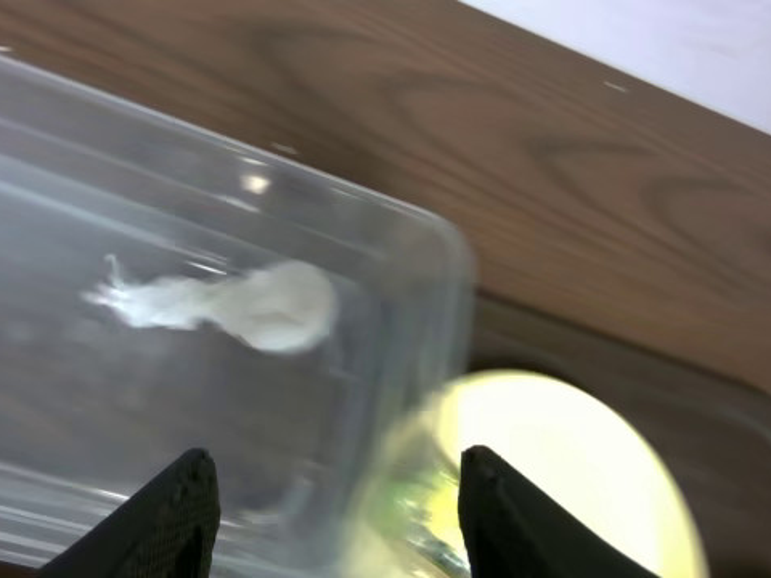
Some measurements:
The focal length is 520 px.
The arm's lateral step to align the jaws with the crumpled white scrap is 40 mm left.
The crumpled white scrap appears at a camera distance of 256 mm.
